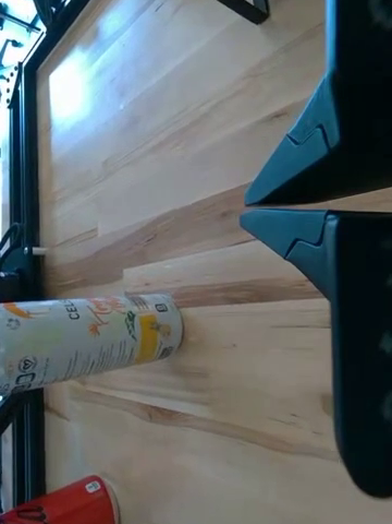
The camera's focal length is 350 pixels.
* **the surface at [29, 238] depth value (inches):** 21
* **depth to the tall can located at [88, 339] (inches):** 10
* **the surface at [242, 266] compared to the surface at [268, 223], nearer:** surface at [268, 223]
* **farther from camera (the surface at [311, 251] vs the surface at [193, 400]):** surface at [193, 400]
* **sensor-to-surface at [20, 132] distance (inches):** 23
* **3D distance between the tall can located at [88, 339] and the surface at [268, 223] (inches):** 8
